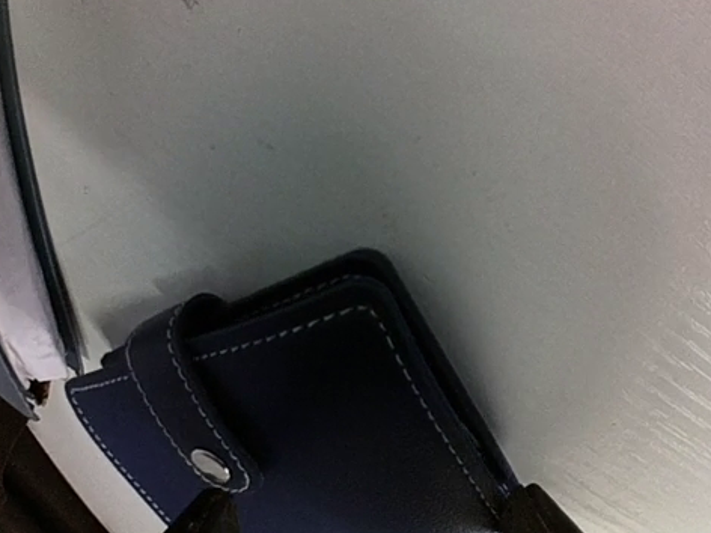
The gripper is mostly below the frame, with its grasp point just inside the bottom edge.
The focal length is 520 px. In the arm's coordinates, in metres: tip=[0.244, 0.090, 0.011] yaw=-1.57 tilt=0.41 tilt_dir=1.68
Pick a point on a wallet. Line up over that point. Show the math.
Wallet: at (327, 429)
Going straight down, the gripper lands at: (395, 492)
Offset right in the image ≈ -0.013 m
Offset up in the image ≈ 0.015 m
Image right, in the arm's axes = (cos(yaw), sin(yaw)) = (cos(-1.57), sin(-1.57)) = (0.001, -1.000)
Image up, in the arm's axes = (-sin(yaw), cos(yaw)) = (1.000, 0.001)
Move = offset right * image right + offset up * image up = -0.013 * (0.001, -1.000) + 0.015 * (1.000, 0.001) = (0.015, 0.013) m
New position = tip + move = (0.244, 0.090) + (0.015, 0.013) = (0.259, 0.103) m
Distance to move = sqrt(0.015^2 + 0.013^2) = 0.01985 m
Lined up before moving (within 0.02 m)? 0.01985 < 0.02, so yes
